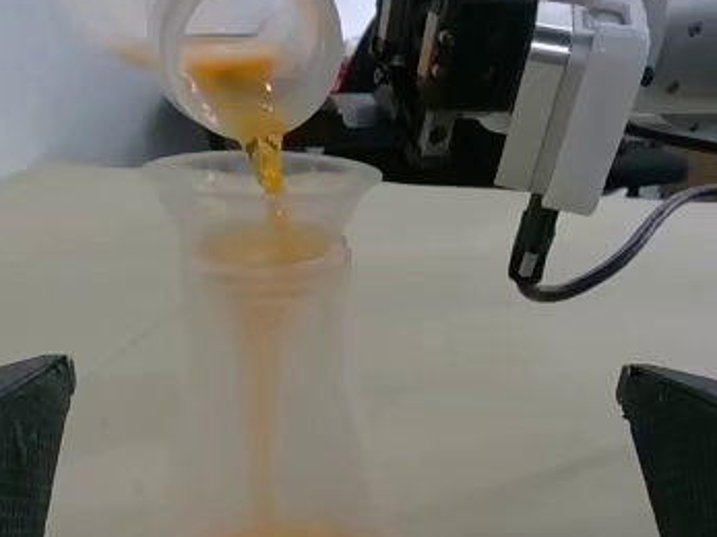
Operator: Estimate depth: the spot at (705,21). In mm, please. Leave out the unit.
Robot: 285
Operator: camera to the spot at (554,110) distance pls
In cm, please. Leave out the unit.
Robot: 21.5
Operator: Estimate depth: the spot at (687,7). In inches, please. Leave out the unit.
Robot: 11.1
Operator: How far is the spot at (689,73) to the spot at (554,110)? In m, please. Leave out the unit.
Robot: 0.101
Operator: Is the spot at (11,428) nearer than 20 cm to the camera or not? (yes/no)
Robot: Yes
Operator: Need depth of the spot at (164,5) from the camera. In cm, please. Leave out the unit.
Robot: 23.7
